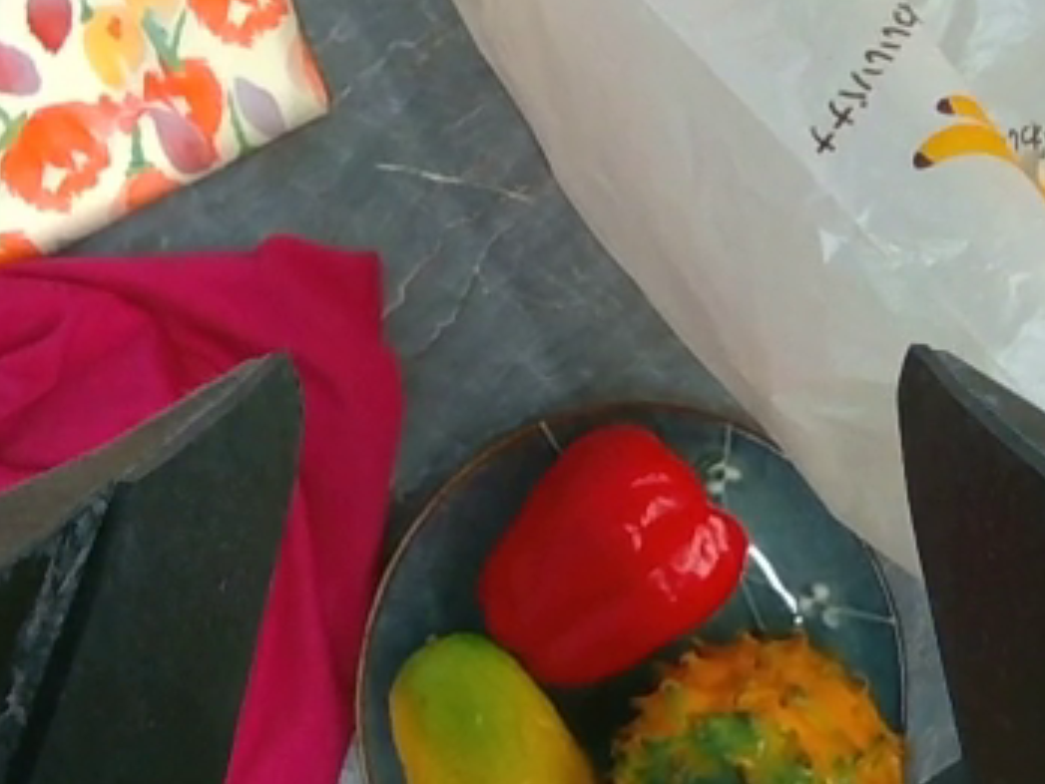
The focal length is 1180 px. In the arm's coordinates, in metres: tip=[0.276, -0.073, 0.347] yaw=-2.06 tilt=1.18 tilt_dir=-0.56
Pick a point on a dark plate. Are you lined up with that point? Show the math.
Dark plate: pixel (420, 558)
Where the gripper would land if it went straight down: (472, 521)
Offset right in the picture ~ -0.019 m
Offset up in the picture ~ -0.013 m
Picture right, in the arm's axes = (cos(yaw), sin(yaw)) = (cos(-2.06), sin(-2.06)) = (-0.470, -0.883)
Picture up, in the arm's axes = (-sin(yaw), cos(yaw)) = (0.883, -0.470)
Move = offset right * picture right + offset up * picture up = -0.019 * (-0.470, -0.883) + (-0.013) * (0.883, -0.470) = (-0.003, 0.023) m
Target = tip + move = (0.276, -0.073) + (-0.003, 0.023) = (0.273, -0.050) m
Distance to move = sqrt((-0.003)**2 + 0.023**2) = 0.023 m
Lined up (within 0.02 m)? 0.023 >= 0.02, so no
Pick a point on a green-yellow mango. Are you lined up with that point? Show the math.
Green-yellow mango: pixel (480, 782)
Where the gripper would land if it went straight down: (472, 521)
Offset right in the picture ~ 0.002 m
Offset up in the picture ~ -0.085 m
Picture right, in the arm's axes = (cos(yaw), sin(yaw)) = (cos(-2.06), sin(-2.06)) = (-0.470, -0.883)
Picture up, in the arm's axes = (-sin(yaw), cos(yaw)) = (0.883, -0.470)
Move = offset right * picture right + offset up * picture up = 0.002 * (-0.470, -0.883) + (-0.085) * (0.883, -0.470) = (-0.076, 0.038) m
Target = tip + move = (0.276, -0.073) + (-0.076, 0.038) = (0.200, -0.035) m
Distance to move = sqrt((-0.076)**2 + 0.038**2) = 0.085 m
Lined up (within 0.02 m)? 0.085 >= 0.02, so no
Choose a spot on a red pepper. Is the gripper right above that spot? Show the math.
Red pepper: pixel (609, 546)
Where the gripper would land if it went straight down: (472, 521)
Offset right in the picture ~ 0.044 m
Offset up in the picture ~ -0.011 m
Picture right, in the arm's axes = (cos(yaw), sin(yaw)) = (cos(-2.06), sin(-2.06)) = (-0.470, -0.883)
Picture up, in the arm's axes = (-sin(yaw), cos(yaw)) = (0.883, -0.470)
Move = offset right * picture right + offset up * picture up = 0.044 * (-0.470, -0.883) + (-0.011) * (0.883, -0.470) = (-0.030, -0.034) m
Target = tip + move = (0.276, -0.073) + (-0.030, -0.034) = (0.246, -0.107) m
Distance to move = sqrt((-0.030)**2 + (-0.034)**2) = 0.045 m
Lined up (within 0.02 m)? 0.045 >= 0.02, so no
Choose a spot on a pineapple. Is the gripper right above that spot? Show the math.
Pineapple: pixel (774, 782)
Where the gripper would land if it went straight down: (472, 521)
Offset right in the picture ~ 0.088 m
Offset up in the picture ~ -0.081 m
Picture right, in the arm's axes = (cos(yaw), sin(yaw)) = (cos(-2.06), sin(-2.06)) = (-0.470, -0.883)
Picture up, in the arm's axes = (-sin(yaw), cos(yaw)) = (0.883, -0.470)
Move = offset right * picture right + offset up * picture up = 0.088 * (-0.470, -0.883) + (-0.081) * (0.883, -0.470) = (-0.113, -0.040) m
Target = tip + move = (0.276, -0.073) + (-0.113, -0.040) = (0.163, -0.113) m
Distance to move = sqrt((-0.113)**2 + (-0.040)**2) = 0.120 m
Lined up (within 0.02 m)? 0.120 >= 0.02, so no
